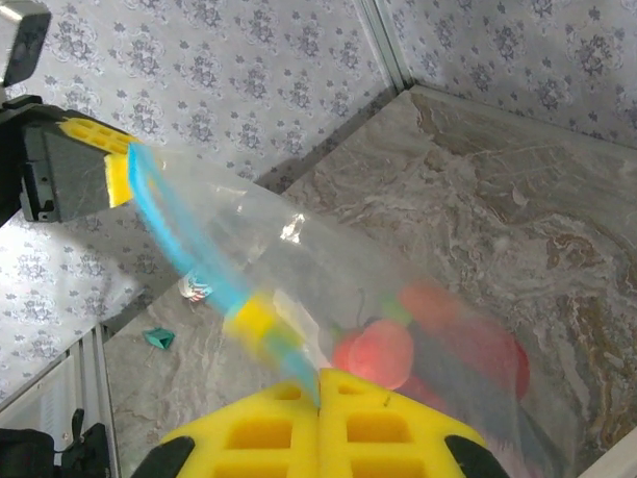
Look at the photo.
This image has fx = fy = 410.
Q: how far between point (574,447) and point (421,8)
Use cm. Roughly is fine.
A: 60
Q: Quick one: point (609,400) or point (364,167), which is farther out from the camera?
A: point (364,167)
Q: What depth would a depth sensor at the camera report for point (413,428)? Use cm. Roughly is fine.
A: 7
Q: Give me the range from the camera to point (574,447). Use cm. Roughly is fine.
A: 32
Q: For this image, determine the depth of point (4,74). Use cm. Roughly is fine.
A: 22
